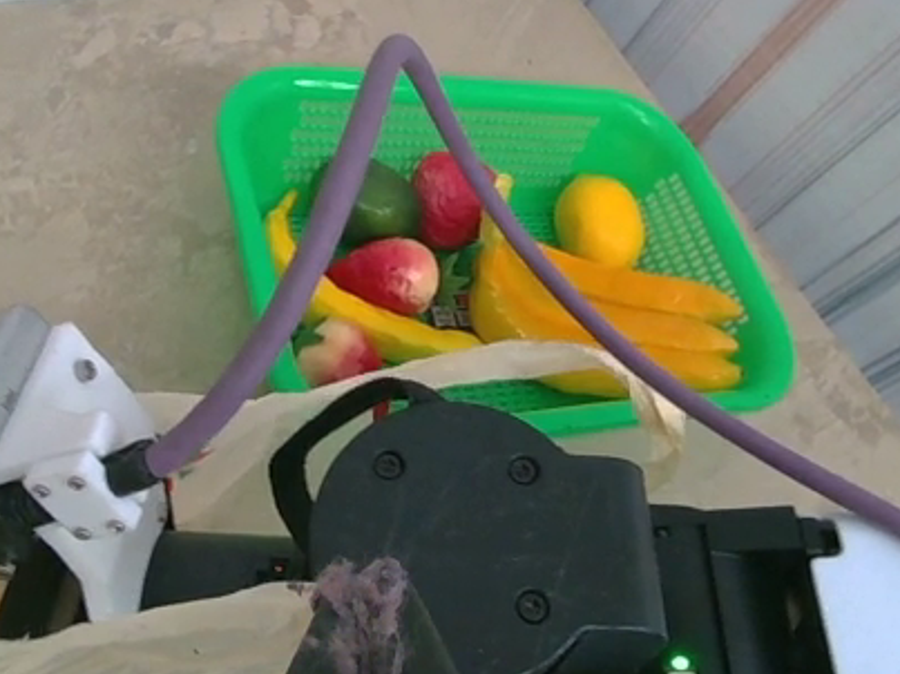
Is the dark green fruit seen at 387,206 the wrong answer to 'which is more to the left in this image, the dark green fruit seen at 387,206 or the yellow fruit seen at 599,224?'
1: yes
2: no
Answer: 2: no
Tallying items from right to left across the image, does the yellow fruit seen at 599,224 get tallied before the dark green fruit seen at 387,206?
1: yes
2: no
Answer: 1: yes
